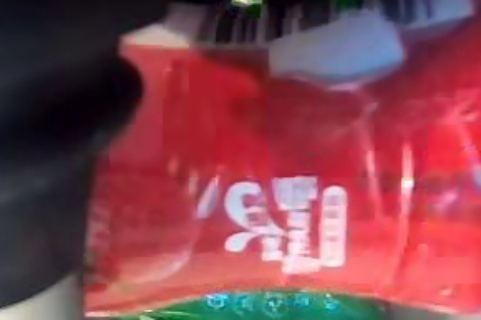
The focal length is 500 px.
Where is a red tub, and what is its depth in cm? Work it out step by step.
Position in the image: (350, 179)
Endpoints: (315, 7), (318, 290)
Size in the image = √((318 − 315)² + (290 − 7)²) = 283 px
Real size ≈ 4.8 cm
Depth = focal length × real size / size in the image = 500 × 4.8 / 283 = 8.5 cm
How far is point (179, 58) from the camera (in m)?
0.083
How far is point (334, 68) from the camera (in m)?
0.079
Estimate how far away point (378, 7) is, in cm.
8.1
